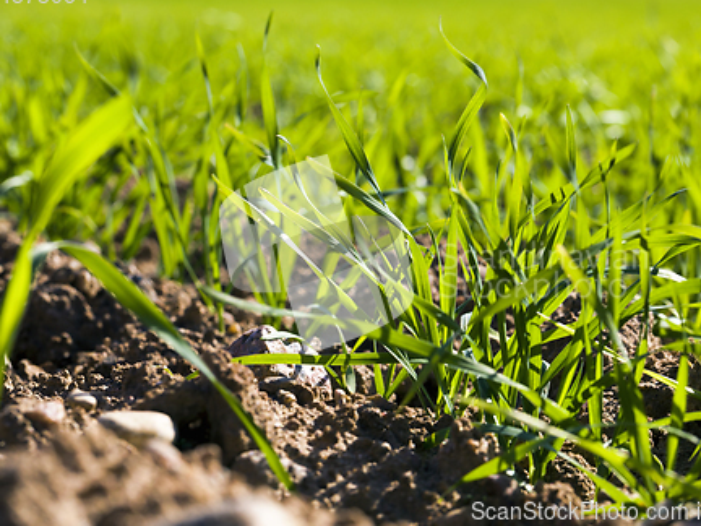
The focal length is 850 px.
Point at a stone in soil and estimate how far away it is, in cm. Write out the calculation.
Pixel: (279, 346)
Endpoints: (237, 338), (330, 385)
Size in the image = √((330 − 237)² + (385 − 338)²) = 104 px
True size ≈ 4.3 cm
Depth = focal length × true size ÷ size in the image = 850 × 4.3 ÷ 104 = 35.1 cm
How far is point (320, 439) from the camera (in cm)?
30.8
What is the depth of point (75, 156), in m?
0.221
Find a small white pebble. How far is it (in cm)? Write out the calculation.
Pixel: (138, 426)
Endpoints: (99, 421), (174, 431)
Size in the image = √((174 − 99)² + (431 − 421)²) = 76 px
True size ≈ 2.4 cm
Depth = focal length × true size ÷ size in the image = 850 × 2.4 ÷ 76 = 26.8 cm
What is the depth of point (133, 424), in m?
0.266
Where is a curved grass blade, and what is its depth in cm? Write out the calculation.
Pixel: (166, 336)
Endpoints: (68, 242), (292, 489)
Size in the image = √((292 − 68)² + (489 − 242)²) = 333 px
True size ≈ 9.6 cm
Depth = focal length × true size ÷ size in the image = 850 × 9.6 ÷ 333 = 24.5 cm
